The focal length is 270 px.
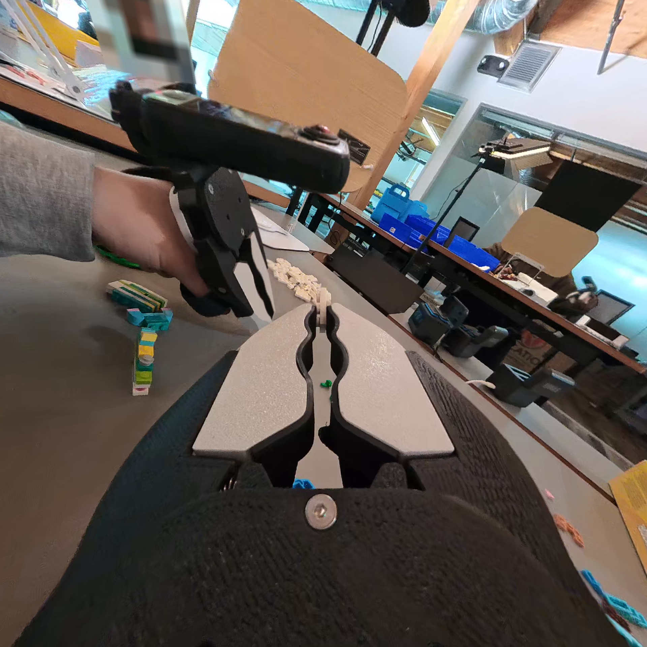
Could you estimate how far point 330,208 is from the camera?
2.290 meters

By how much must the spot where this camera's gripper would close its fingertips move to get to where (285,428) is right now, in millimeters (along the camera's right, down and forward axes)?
(-9, 35, -75)

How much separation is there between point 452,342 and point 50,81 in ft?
2.844

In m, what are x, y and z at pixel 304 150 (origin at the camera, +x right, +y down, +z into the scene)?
(-0.010, -0.092, 0.145)

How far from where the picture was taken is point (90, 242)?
0.169 m

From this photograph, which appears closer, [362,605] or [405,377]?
[362,605]

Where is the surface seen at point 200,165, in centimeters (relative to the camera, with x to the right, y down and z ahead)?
(-7.0, -9.0, 15.5)

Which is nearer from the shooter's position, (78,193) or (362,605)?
(362,605)

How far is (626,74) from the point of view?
2553mm

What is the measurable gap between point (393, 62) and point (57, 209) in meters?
4.971

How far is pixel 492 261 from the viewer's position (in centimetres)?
178.4

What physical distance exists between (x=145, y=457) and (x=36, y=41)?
0.718 meters

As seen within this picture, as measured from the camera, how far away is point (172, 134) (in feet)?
0.464

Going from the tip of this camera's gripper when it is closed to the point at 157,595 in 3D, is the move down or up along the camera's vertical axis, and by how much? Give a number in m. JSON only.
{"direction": "down", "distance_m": 0.049}

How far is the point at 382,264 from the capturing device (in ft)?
2.184

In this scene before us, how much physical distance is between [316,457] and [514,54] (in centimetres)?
468.2

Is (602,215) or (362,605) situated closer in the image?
(362,605)

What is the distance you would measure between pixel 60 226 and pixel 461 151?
175.83 inches

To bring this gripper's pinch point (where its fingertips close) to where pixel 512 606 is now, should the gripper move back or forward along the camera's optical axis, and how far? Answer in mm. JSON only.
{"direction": "back", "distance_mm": 105}

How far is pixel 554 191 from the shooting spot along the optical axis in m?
1.250

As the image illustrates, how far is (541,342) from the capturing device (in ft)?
7.458

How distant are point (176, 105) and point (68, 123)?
0.534 metres

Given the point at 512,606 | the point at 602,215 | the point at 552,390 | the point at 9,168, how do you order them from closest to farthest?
the point at 512,606
the point at 9,168
the point at 552,390
the point at 602,215

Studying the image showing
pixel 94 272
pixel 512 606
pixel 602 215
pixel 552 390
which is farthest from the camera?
pixel 602 215

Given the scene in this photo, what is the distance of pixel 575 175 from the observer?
1.166m

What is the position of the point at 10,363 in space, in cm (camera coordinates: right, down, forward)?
(-17.1, 2.2, 14.9)

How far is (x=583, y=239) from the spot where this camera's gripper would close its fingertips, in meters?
1.666
